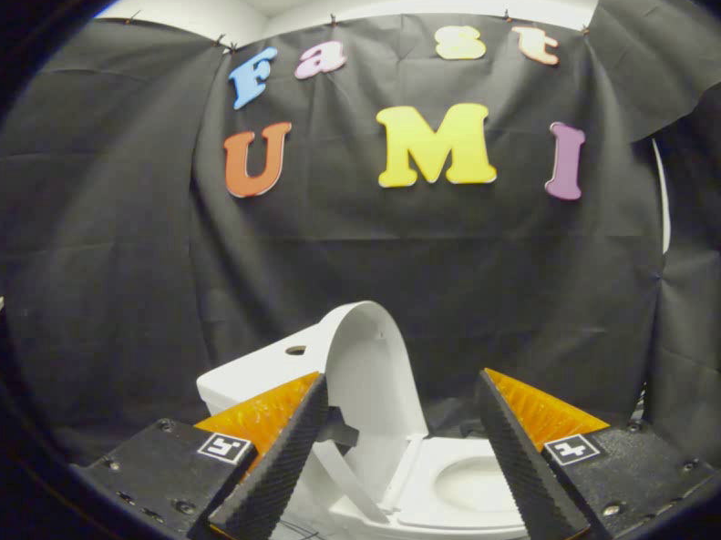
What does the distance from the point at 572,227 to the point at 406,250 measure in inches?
24.25

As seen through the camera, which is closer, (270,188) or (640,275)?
(640,275)

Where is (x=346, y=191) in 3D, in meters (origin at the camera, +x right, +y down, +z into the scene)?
(-0.055, -0.319, 1.019)

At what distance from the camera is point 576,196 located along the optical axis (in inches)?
30.68

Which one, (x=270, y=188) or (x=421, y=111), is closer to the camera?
(x=421, y=111)

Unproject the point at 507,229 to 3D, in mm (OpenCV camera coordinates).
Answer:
(495, -160, 903)

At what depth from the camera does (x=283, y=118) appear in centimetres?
101.8

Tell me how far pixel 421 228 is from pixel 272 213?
0.582 meters

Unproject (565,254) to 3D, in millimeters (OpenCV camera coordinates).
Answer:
(721, -59, 857)

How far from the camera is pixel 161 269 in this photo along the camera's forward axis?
1018mm

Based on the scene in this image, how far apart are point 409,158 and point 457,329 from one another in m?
0.726

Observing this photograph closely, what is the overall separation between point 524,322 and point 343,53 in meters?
1.452

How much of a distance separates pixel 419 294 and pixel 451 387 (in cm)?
48.8

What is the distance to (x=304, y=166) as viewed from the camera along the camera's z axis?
104.0 centimetres

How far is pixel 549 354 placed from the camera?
92.7 cm

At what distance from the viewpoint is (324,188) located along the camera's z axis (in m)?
1.039

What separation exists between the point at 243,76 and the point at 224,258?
3.237ft

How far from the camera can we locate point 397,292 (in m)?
1.055

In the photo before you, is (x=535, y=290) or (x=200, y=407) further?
(x=200, y=407)

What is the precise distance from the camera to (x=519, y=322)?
96.1 centimetres

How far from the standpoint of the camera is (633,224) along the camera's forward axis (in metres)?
0.668
